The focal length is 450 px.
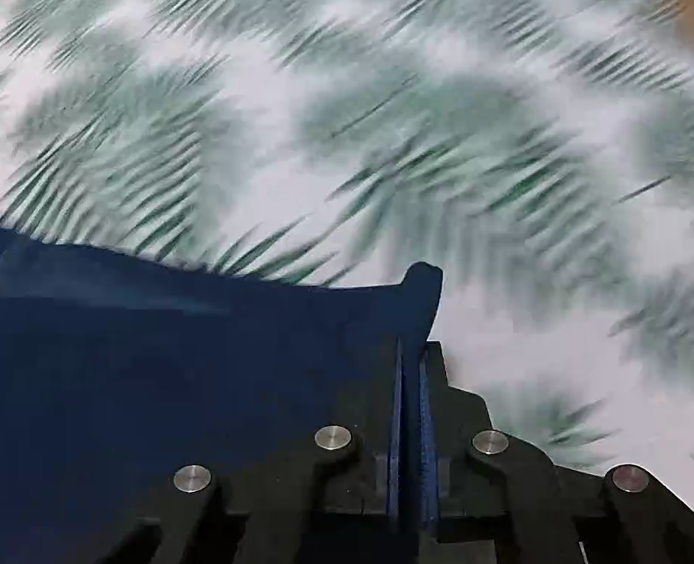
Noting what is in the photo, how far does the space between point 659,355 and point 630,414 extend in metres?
0.034

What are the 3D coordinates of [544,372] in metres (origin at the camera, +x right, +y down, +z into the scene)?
(0.076, 0.037, 0.163)

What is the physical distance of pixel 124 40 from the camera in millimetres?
287

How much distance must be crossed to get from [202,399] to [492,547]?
0.113 m

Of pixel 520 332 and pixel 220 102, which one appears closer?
pixel 520 332

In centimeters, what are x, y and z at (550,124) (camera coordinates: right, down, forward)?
(11.7, -9.0, 23.2)

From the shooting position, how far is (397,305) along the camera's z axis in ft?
0.568

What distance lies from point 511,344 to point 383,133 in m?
0.125

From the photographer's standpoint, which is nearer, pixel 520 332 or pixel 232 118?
pixel 520 332

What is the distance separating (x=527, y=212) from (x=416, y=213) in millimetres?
55

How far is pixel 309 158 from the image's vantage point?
0.218 metres

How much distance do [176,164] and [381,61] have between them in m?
0.142

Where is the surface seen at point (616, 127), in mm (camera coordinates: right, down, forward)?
(165, -93, 231)

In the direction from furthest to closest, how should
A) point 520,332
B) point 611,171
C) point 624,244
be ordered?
point 611,171 > point 624,244 > point 520,332

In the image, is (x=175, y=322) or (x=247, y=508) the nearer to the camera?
(x=247, y=508)

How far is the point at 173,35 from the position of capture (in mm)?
287

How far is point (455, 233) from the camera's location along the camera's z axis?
19.3 centimetres

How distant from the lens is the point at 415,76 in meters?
0.252

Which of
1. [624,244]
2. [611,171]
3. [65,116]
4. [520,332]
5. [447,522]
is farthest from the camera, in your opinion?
[65,116]

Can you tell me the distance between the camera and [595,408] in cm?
15.4

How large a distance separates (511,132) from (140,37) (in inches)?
11.14

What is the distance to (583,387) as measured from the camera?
0.159 metres

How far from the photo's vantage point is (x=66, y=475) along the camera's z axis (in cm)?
13.7
